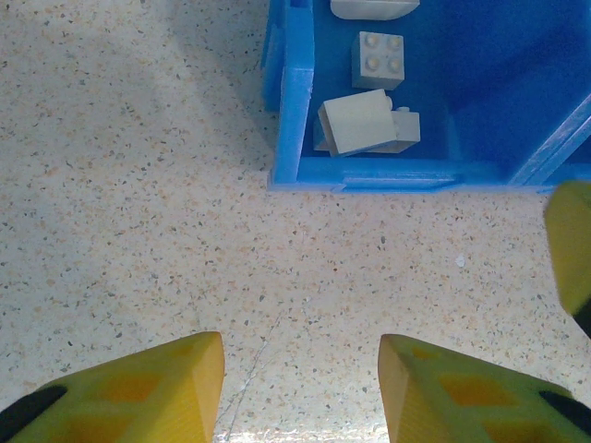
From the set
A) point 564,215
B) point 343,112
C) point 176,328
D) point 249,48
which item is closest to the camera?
point 564,215

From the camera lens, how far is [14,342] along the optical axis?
0.21 metres

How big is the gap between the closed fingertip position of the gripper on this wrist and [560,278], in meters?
0.08

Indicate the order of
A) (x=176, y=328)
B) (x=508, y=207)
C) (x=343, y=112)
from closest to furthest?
(x=343, y=112) < (x=176, y=328) < (x=508, y=207)

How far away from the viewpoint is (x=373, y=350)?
252 mm

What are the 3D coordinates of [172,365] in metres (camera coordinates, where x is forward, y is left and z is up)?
(0.071, 0.024, -0.029)

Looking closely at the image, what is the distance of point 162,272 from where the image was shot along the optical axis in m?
0.23

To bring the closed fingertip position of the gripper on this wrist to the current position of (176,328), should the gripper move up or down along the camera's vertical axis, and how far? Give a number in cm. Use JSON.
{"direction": "down", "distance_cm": 3.5}

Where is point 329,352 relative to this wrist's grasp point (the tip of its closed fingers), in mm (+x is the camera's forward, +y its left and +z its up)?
(153, -22, -56)

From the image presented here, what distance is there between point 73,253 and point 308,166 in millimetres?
157

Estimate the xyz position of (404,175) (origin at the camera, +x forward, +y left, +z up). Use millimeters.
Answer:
(205, -62, 26)

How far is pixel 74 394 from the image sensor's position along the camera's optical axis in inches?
2.39

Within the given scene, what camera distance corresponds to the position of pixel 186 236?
0.24 m

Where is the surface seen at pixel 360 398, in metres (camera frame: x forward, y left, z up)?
(0.248, -0.045, -0.123)

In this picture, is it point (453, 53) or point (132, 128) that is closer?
point (132, 128)

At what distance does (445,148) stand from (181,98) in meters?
0.19

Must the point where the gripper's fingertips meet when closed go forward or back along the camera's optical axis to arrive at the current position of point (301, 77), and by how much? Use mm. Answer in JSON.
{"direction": "forward", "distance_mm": 48}

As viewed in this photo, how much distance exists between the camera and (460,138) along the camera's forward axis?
10.17 inches

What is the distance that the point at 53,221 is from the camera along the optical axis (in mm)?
222

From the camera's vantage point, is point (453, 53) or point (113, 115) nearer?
point (113, 115)

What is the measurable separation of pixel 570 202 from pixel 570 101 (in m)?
0.10

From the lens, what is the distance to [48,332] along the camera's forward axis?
21.7cm

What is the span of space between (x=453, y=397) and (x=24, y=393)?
25.0 cm

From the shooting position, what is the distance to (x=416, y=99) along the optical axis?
0.872 feet

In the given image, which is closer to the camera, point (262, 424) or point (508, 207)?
point (262, 424)

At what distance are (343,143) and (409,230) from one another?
0.10m

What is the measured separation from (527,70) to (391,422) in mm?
205
